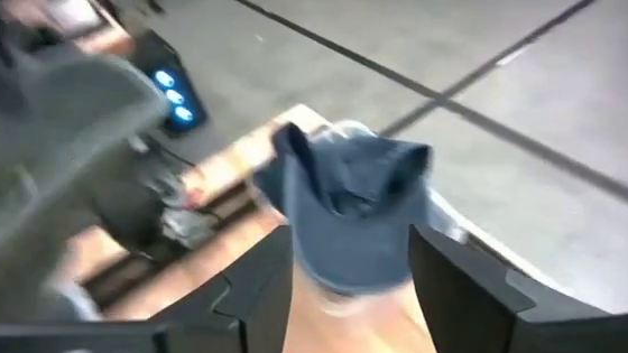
In this photo, of the spot at pixel <302, 260> and the blue cap @ <352, 206>, the more distant one is the blue cap @ <352, 206>.
In terms of distance to the camera, between the spot at pixel <257, 91> and the spot at pixel <424, 152> the larger belongs to the spot at pixel <257, 91>.
The depth at the spot at pixel <238, 101> is 255 cm.
The camera is separated from the spot at pixel <138, 57> by 202 cm.
